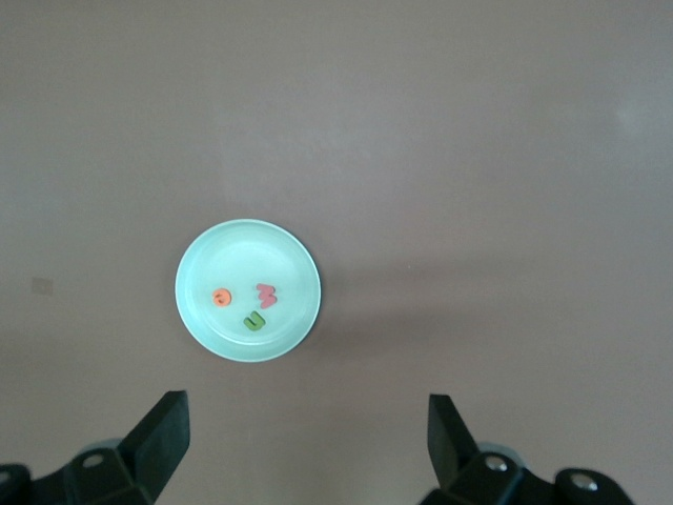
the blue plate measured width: 20 cm
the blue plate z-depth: 57 cm
